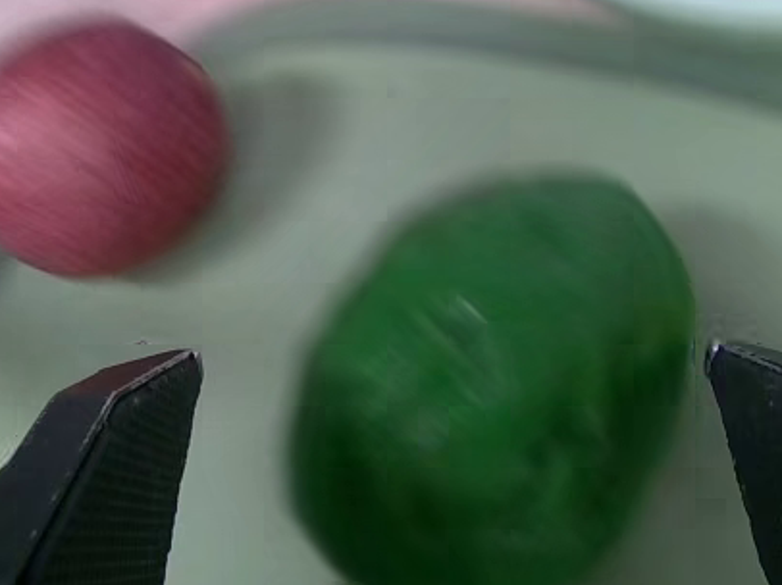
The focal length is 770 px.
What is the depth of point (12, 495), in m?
0.063
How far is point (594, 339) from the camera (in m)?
0.098
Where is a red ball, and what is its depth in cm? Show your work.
Position in the image: (89, 135)
Edge pixels: (1, 243), (180, 52)
Size in pixels = √((180 - 1)² + (243 - 52)²) = 262 px
Real size ≈ 5.9 cm
Depth = focal length × real size / size in pixels = 770 × 5.9 / 262 = 17.3 cm
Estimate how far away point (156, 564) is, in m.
0.084
